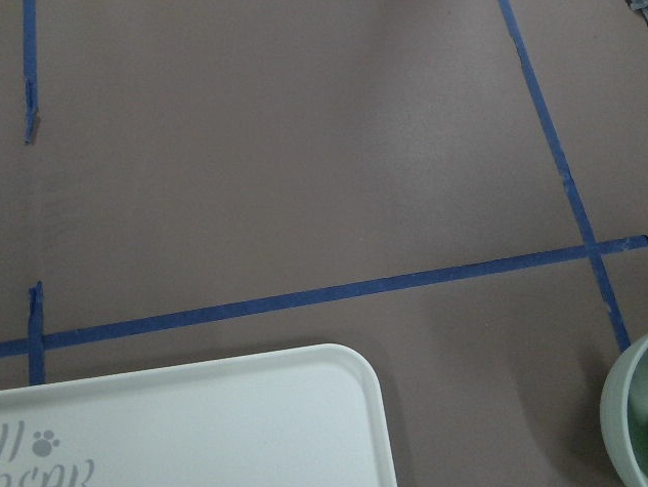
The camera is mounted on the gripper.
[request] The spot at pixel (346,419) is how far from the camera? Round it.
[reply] It's about 31 cm away.
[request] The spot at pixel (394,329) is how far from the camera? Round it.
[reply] It's about 33 cm away.
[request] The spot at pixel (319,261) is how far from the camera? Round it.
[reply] It's about 34 cm away.
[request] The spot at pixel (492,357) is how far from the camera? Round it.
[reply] It's about 33 cm away.
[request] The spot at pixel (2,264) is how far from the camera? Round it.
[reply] It's about 32 cm away.
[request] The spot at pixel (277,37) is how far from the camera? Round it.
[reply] It's about 39 cm away.
